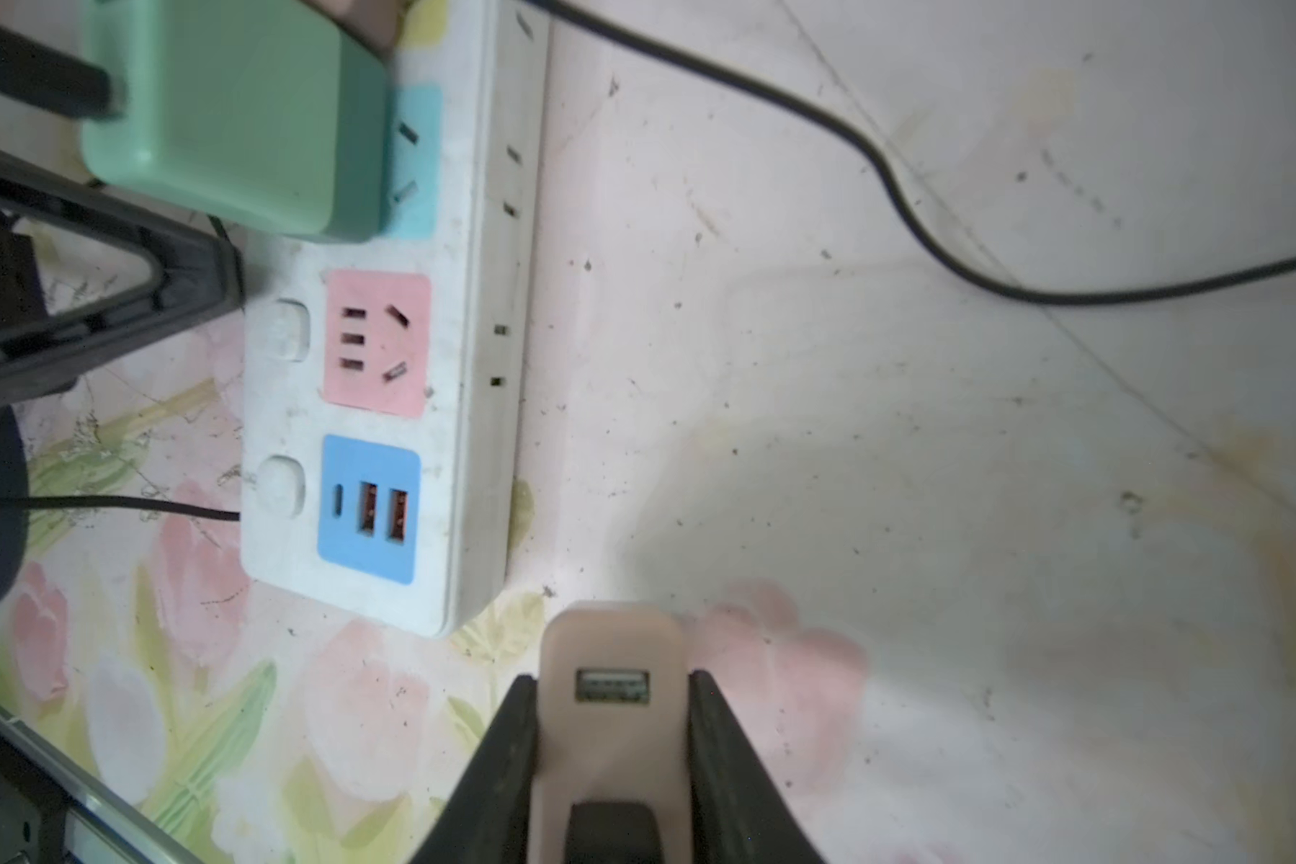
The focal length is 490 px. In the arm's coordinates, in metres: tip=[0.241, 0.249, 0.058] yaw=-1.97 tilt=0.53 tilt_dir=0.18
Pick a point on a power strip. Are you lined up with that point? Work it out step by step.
Power strip: pixel (385, 339)
Spot straight below the gripper: (609, 702)
Offset right in the image ≈ -0.067 m
Offset up in the image ≈ 0.071 m
Image right, in the arm's axes = (cos(yaw), sin(yaw)) = (cos(-1.97), sin(-1.97)) = (-0.389, -0.921)
Image up, in the arm's axes = (-sin(yaw), cos(yaw)) = (0.921, -0.389)
Move = offset right × image right + offset up × image up = -0.067 × (-0.389, -0.921) + 0.071 × (0.921, -0.389) = (0.091, 0.034) m
Target = tip + move = (0.241, 0.249) + (0.091, 0.034) = (0.332, 0.283) m
Length of the move = √(0.091² + 0.034²) = 0.097 m
Lined up (within 0.02 m)? 0.097 ≥ 0.02, so no
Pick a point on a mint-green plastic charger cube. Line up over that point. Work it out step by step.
Mint-green plastic charger cube: pixel (246, 132)
Spot straight below the gripper: (609, 702)
Offset right in the image ≈ -0.066 m
Offset up in the image ≈ 0.102 m
Image right, in the arm's axes = (cos(yaw), sin(yaw)) = (cos(-1.97), sin(-1.97)) = (-0.389, -0.921)
Image up, in the arm's axes = (-sin(yaw), cos(yaw)) = (0.921, -0.389)
Move = offset right × image right + offset up × image up = -0.066 × (-0.389, -0.921) + 0.102 × (0.921, -0.389) = (0.120, 0.021) m
Target = tip + move = (0.241, 0.249) + (0.120, 0.021) = (0.361, 0.270) m
Length of the move = √(0.120² + 0.021²) = 0.122 m
Lined up before moving (within 0.02 m)? 0.122 ≥ 0.02, so no
